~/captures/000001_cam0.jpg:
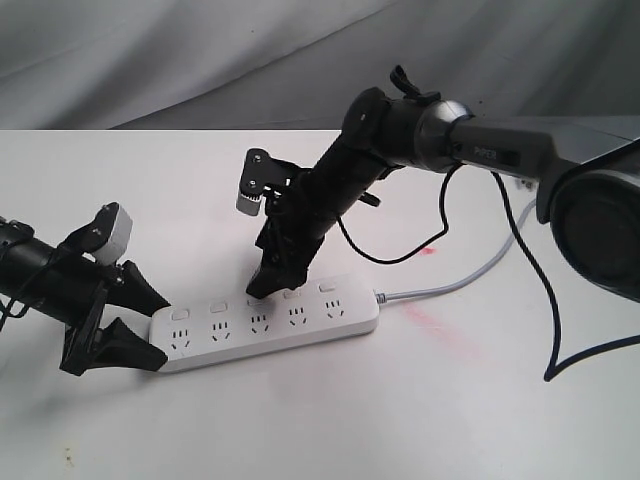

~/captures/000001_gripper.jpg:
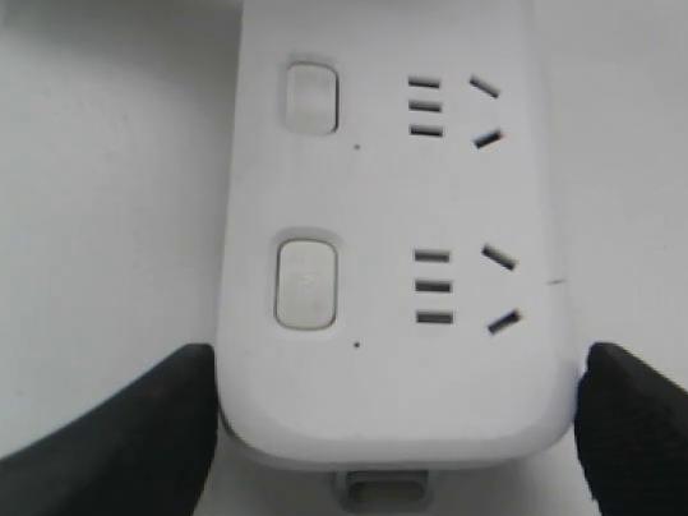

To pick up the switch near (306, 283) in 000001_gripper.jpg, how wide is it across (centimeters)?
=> 1.0 centimeters
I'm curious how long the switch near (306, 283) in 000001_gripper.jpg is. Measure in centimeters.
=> 1.6 centimeters
